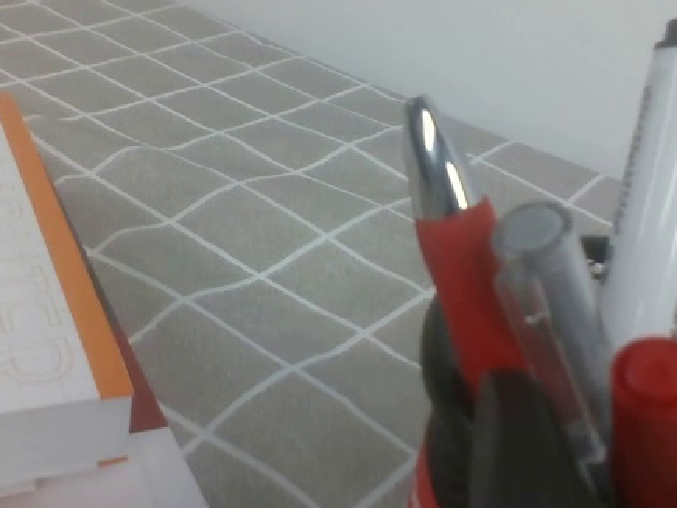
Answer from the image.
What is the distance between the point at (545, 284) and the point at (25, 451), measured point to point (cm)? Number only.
14.9
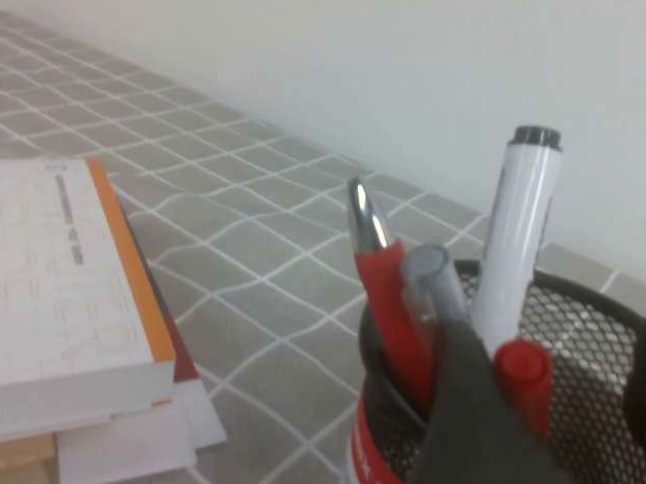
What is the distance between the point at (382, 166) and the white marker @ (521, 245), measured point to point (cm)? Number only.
39.8
